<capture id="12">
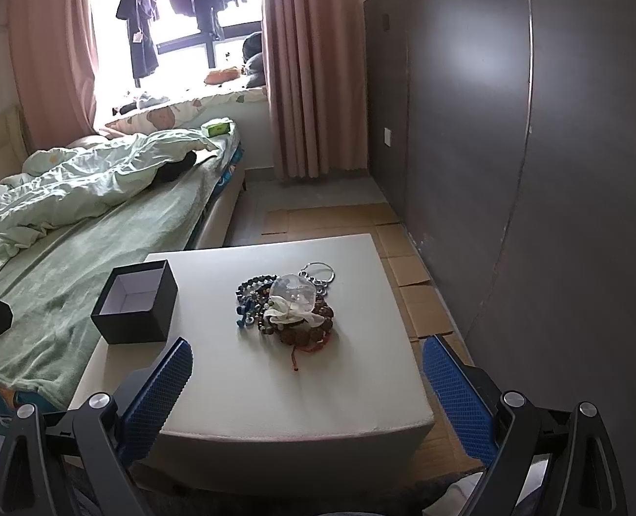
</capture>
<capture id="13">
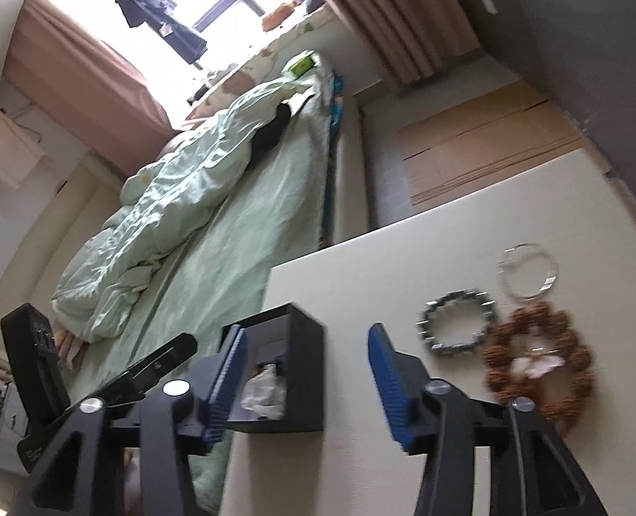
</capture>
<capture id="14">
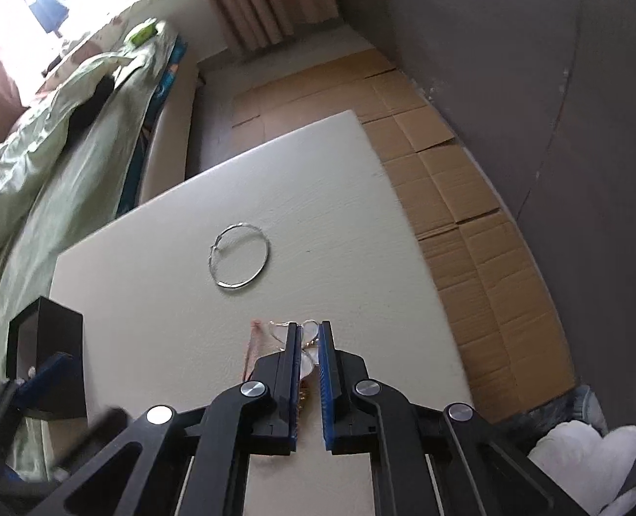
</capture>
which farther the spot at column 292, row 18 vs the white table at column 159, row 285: the spot at column 292, row 18
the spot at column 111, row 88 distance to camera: 59.0 centimetres
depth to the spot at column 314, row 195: 22.2 centimetres
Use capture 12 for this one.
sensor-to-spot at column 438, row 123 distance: 87.6 centimetres
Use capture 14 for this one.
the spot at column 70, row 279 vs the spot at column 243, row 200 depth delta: 4.2 centimetres
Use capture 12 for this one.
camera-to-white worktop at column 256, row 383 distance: 31.2 centimetres
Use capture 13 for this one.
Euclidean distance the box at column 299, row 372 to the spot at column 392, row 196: 91.9 centimetres
